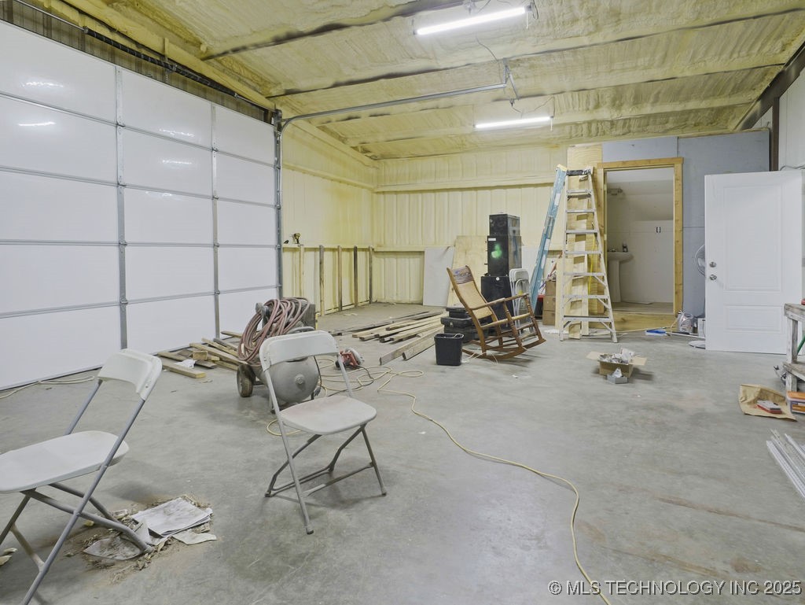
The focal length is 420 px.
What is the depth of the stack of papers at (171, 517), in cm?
180.0
